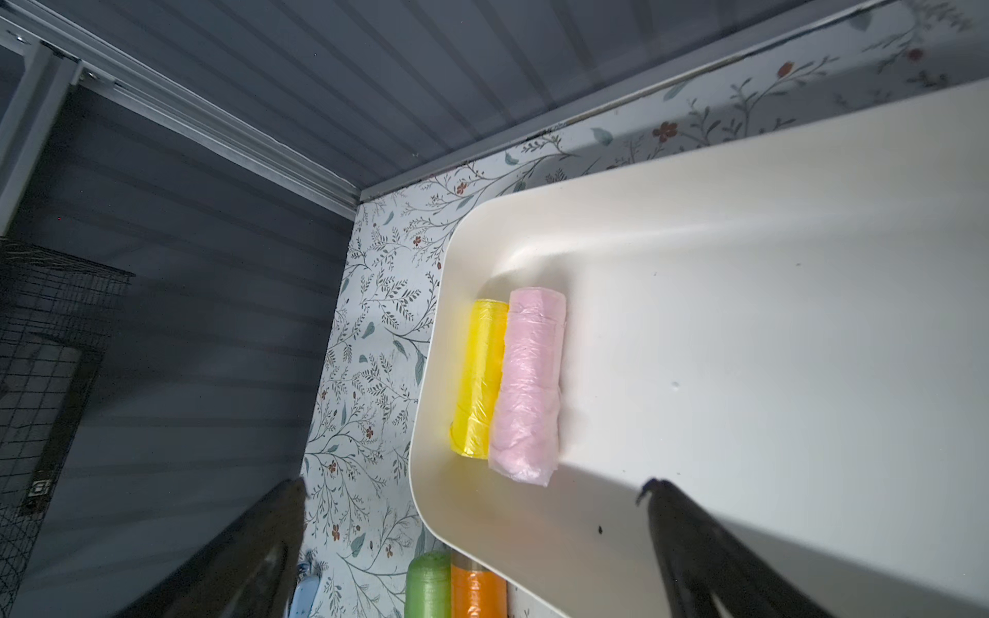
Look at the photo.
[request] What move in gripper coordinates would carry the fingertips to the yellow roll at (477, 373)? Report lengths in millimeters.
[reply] Move the gripper 3mm left, 99mm down and 183mm forward.
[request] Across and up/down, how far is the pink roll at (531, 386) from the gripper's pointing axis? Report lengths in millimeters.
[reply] Aligning the claw with the pink roll at (531, 386) in the gripper's frame takes 38mm right and 83mm down.
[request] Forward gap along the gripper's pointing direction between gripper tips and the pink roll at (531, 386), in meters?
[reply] Around 0.148m forward.
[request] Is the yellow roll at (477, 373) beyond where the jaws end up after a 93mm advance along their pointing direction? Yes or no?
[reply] Yes
